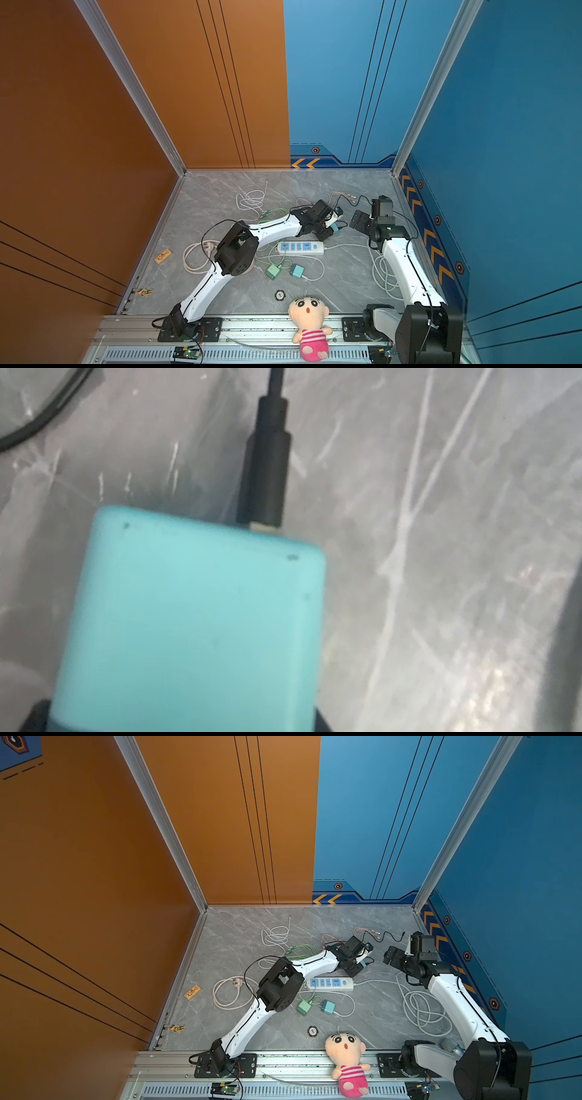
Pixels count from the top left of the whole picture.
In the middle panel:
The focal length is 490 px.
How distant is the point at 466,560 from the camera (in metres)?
0.117

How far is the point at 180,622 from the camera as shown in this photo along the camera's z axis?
0.258ft

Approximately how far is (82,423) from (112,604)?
0.145 ft

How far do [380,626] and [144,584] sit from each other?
0.055 metres

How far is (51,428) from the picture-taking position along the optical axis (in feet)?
0.321

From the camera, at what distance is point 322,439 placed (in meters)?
0.110

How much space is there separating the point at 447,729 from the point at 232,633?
5.7 cm

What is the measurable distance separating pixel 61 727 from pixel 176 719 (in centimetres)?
1.7

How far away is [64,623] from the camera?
0.327 feet

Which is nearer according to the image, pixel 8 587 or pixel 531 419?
pixel 8 587

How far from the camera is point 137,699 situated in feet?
0.250

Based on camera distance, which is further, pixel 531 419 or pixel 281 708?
pixel 531 419

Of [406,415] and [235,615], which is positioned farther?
[406,415]

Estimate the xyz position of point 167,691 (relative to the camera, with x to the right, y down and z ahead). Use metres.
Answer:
(-0.019, 0.020, 0.077)

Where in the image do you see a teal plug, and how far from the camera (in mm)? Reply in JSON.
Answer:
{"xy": [187, 648], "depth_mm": 78}

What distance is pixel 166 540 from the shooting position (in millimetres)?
79

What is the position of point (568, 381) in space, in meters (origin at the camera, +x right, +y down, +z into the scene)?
(0.060, -0.036, 0.122)

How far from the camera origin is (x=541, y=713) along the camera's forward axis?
0.121 metres
